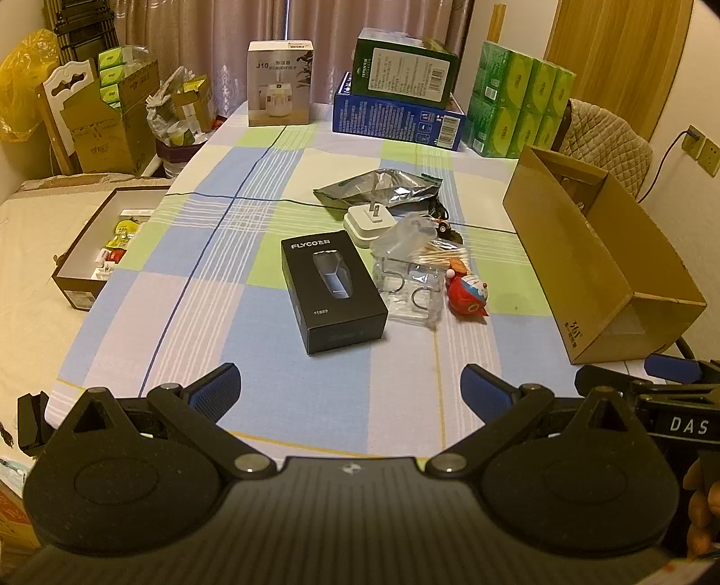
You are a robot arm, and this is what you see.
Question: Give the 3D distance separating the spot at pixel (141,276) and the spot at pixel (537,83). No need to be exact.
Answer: The spot at pixel (141,276) and the spot at pixel (537,83) are 0.83 m apart.

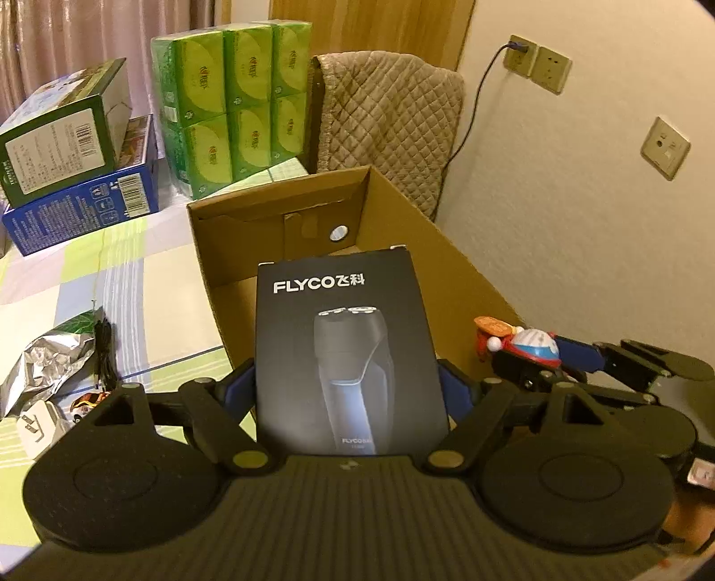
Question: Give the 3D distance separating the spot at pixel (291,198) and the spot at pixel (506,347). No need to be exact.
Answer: The spot at pixel (291,198) and the spot at pixel (506,347) are 0.26 m apart.

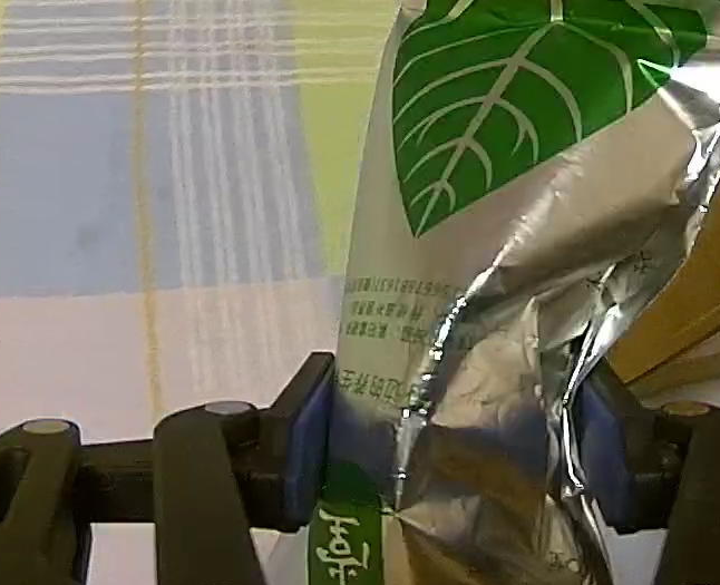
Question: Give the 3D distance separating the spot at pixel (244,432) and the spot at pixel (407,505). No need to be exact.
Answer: The spot at pixel (244,432) and the spot at pixel (407,505) are 0.03 m apart.

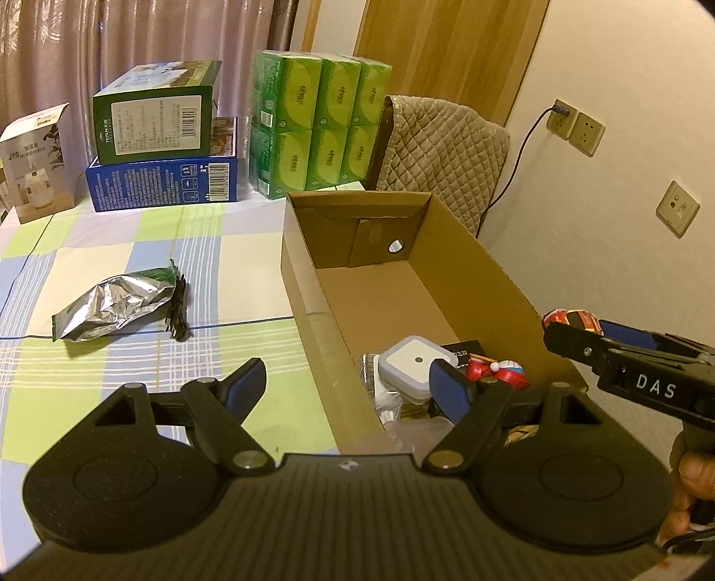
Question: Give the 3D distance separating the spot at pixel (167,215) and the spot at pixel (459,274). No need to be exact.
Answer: The spot at pixel (167,215) and the spot at pixel (459,274) are 0.47 m apart.

